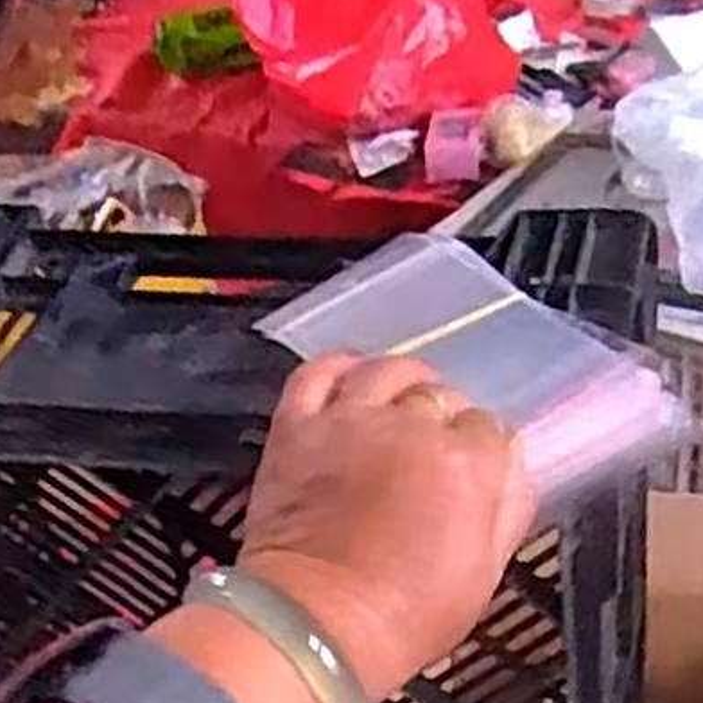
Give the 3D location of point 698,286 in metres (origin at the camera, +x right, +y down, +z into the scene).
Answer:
(0.295, -0.055, 1.060)

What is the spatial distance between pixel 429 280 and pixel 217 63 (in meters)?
1.458

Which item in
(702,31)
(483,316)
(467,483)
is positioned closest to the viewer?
(467,483)

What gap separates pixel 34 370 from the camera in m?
0.569

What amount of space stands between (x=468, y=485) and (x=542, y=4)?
1.719m

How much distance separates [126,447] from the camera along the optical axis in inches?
20.95

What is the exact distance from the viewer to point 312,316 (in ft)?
1.807

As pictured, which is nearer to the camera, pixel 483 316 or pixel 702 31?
pixel 483 316

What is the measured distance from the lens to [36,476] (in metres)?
0.559

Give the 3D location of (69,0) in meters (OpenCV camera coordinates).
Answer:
(-0.475, -0.584, 2.200)

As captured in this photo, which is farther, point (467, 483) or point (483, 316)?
point (483, 316)

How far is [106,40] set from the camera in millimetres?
2142

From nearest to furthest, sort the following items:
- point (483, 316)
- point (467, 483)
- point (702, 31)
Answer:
point (467, 483) < point (483, 316) < point (702, 31)

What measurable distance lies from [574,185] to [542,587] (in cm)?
82.2

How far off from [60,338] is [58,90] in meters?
1.485

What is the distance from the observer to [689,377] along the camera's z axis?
42.47 inches

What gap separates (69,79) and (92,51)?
100 mm

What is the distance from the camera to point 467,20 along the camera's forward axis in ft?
5.449

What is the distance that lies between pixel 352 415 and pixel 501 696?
223 millimetres

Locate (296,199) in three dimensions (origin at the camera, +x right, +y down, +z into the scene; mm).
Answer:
(-71, -196, 1675)

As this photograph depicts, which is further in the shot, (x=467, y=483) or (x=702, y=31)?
(x=702, y=31)

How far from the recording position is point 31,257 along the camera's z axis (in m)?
0.653

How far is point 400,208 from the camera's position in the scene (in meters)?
1.621
